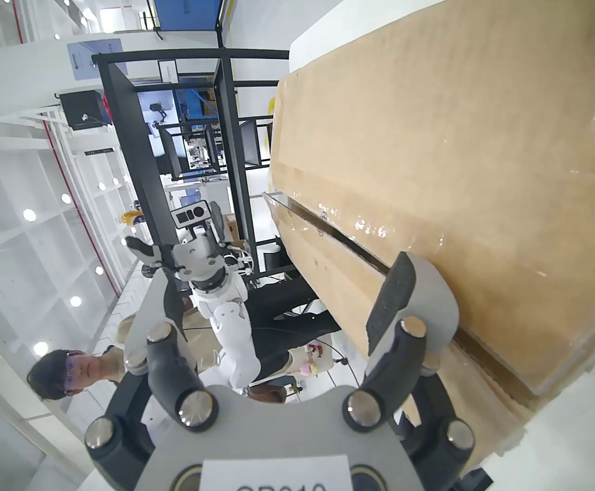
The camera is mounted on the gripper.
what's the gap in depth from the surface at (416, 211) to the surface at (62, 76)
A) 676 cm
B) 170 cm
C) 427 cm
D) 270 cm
D

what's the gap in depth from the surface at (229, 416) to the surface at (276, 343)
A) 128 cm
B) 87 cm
B

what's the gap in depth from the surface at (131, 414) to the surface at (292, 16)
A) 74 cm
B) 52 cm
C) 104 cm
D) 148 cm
D

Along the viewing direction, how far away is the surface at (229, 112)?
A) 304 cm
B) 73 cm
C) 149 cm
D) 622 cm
B

